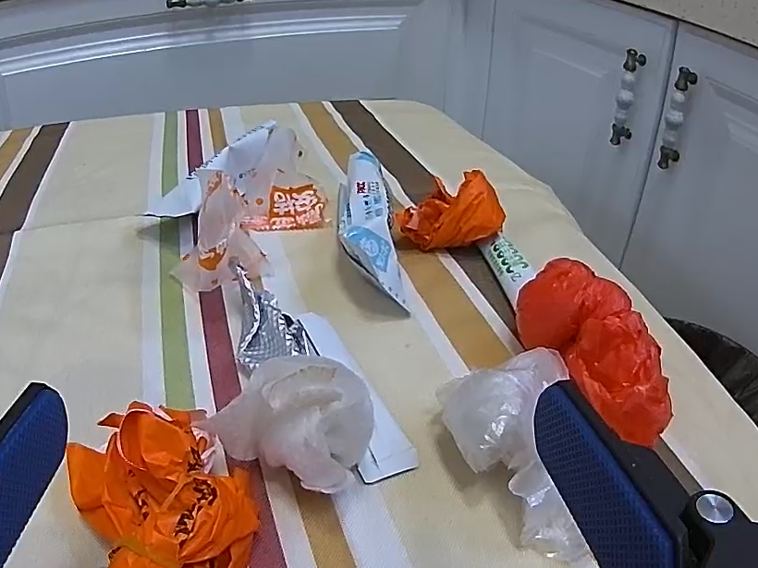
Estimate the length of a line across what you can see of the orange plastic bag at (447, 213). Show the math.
True size: about 3.9 cm
Opposite edges: (441, 181), (455, 247)
Size in the image = sqrt((455 - 441)^2 + (247 - 181)^2) = 67 px
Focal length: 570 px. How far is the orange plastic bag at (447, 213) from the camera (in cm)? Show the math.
Depth = focal length * true size / size in the image = 570 * 3.9 / 67 = 33.2 cm
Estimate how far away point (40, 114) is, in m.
0.71
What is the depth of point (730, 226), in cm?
49.1
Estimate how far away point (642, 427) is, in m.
0.17
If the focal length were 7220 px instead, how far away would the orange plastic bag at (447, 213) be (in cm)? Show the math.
Depth = focal length * true size / size in the image = 7220 * 3.9 / 67 = 420.3 cm
